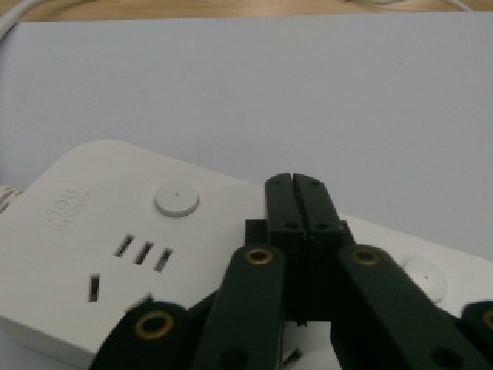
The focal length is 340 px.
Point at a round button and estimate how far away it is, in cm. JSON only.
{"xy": [179, 199], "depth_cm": 11.0}
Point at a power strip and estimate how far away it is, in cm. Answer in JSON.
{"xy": [71, 232], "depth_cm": 10.0}
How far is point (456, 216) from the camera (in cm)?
16.6
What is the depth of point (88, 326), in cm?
8.4
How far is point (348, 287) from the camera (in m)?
0.065
